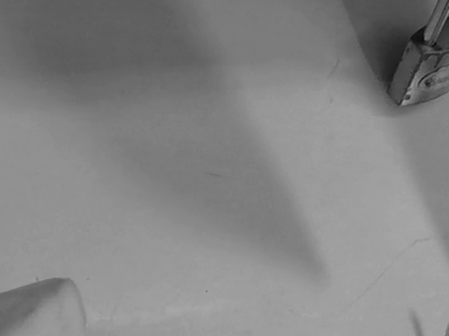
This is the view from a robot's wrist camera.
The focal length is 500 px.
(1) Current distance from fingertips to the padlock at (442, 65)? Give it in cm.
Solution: That's about 9.1 centimetres.
